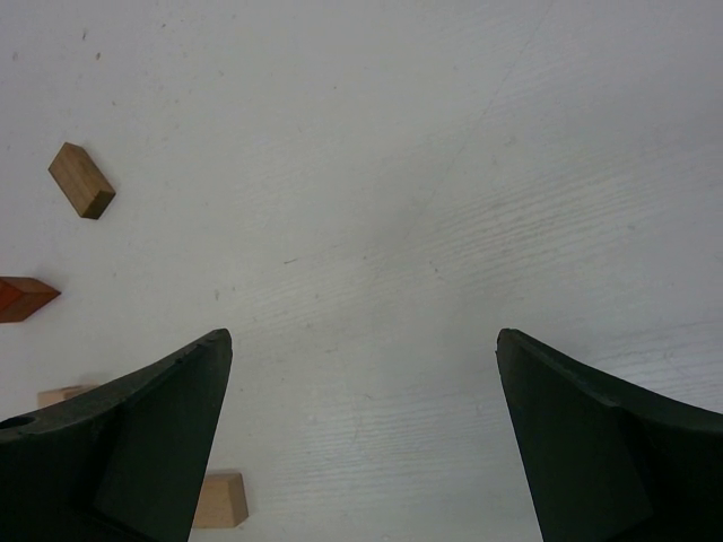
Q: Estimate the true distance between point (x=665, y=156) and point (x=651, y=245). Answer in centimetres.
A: About 4.3 centimetres.
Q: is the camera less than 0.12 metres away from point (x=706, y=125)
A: No.
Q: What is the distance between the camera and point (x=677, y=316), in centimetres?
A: About 20.4 centimetres.
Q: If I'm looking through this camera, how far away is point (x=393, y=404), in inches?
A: About 10.0 inches.
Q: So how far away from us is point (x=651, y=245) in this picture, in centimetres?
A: About 20.9 centimetres.
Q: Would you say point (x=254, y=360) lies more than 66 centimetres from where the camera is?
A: No.
